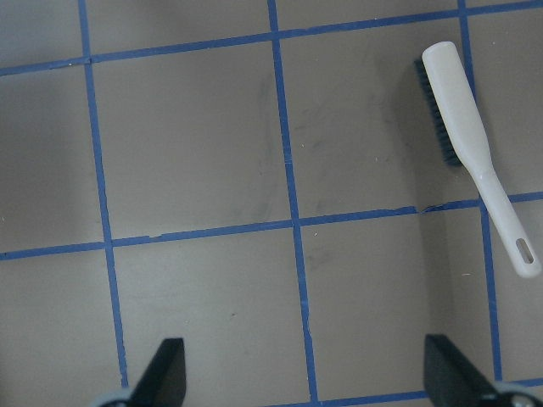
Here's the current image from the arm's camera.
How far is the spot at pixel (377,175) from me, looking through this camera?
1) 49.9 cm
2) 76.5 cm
1
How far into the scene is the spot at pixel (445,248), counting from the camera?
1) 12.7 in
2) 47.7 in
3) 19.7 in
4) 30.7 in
3
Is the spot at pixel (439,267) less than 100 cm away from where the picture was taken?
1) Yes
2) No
1
